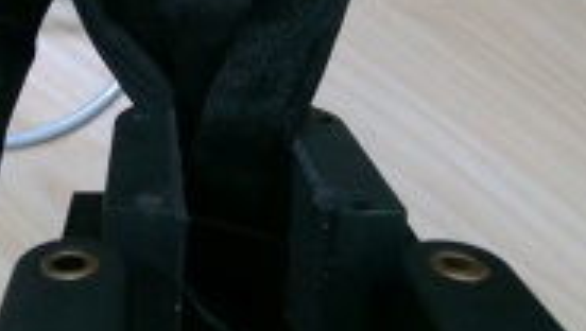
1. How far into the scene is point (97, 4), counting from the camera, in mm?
Approximately 92 mm
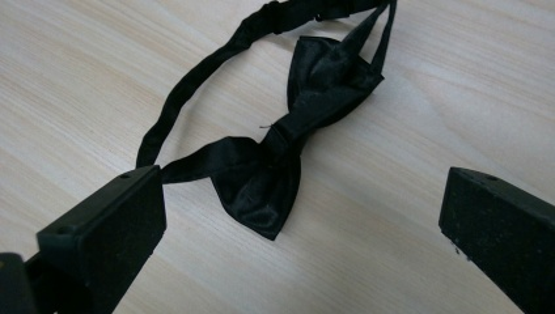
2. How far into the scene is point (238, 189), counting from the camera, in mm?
Approximately 146 mm
